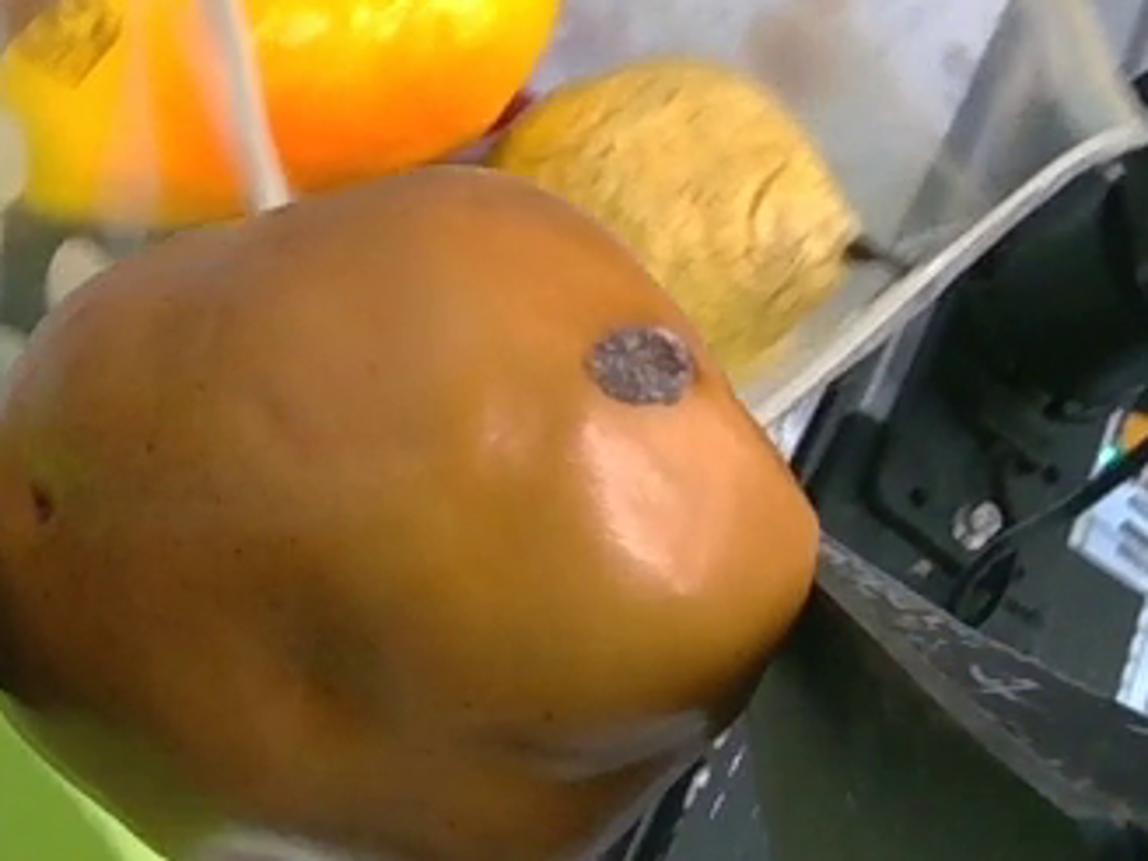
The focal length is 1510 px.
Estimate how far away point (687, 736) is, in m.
0.12
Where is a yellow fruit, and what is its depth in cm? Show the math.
Location: (663, 141)
Opposite edges: (577, 83), (829, 295)
Apparent size = √((829 - 577)² + (295 - 83)²) = 329 px
True size ≈ 6.5 cm
Depth = focal length × true size / apparent size = 1510 × 6.5 / 329 = 29.8 cm
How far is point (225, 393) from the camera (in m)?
0.12
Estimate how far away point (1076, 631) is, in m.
0.48
